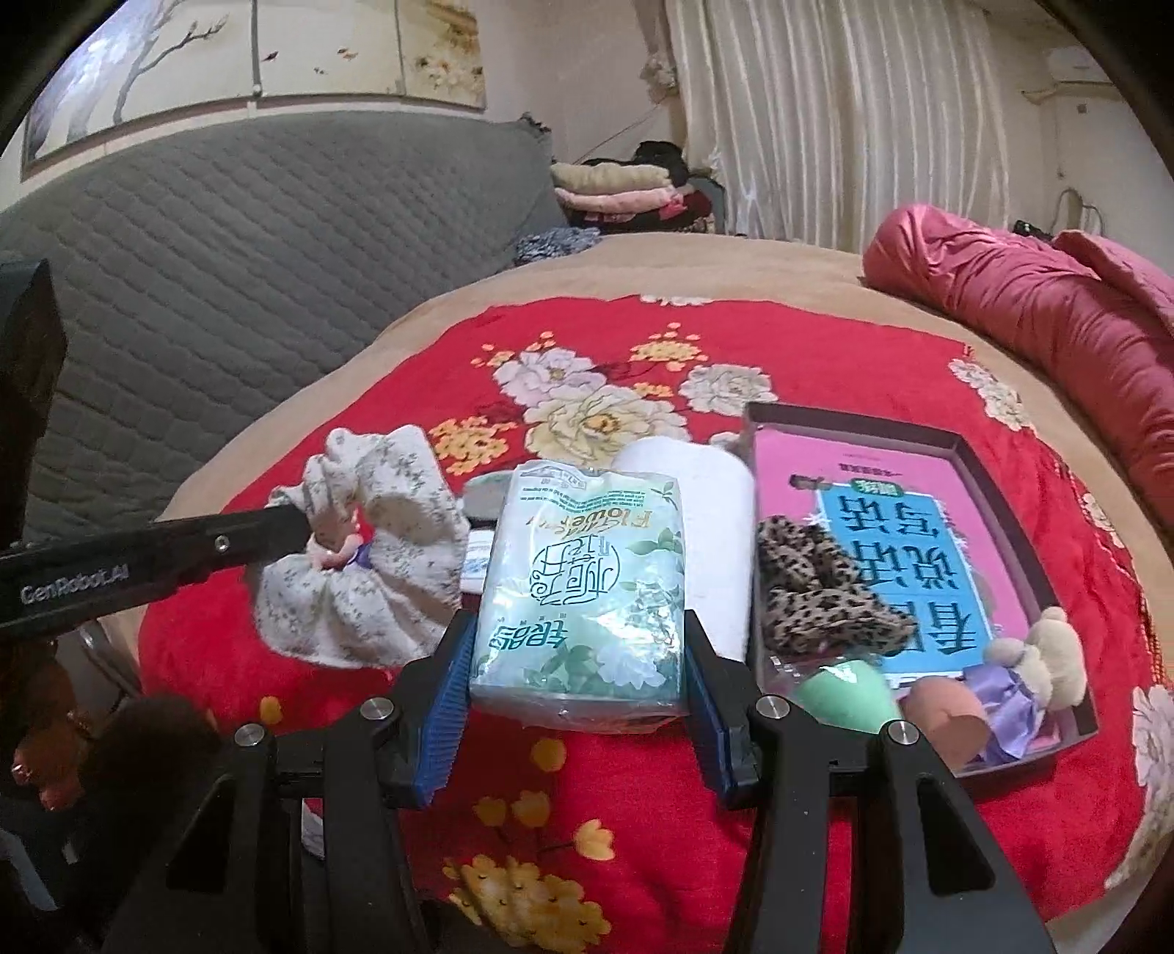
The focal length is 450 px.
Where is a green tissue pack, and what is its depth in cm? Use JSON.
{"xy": [587, 588], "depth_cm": 11.3}
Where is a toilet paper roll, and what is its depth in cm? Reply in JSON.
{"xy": [704, 529], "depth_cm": 20.3}
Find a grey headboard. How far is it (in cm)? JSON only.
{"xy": [257, 250], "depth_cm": 54.9}
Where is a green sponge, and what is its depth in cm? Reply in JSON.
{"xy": [851, 694], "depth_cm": 15.3}
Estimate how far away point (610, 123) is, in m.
2.05
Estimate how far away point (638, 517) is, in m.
0.13
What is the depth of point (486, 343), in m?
0.64
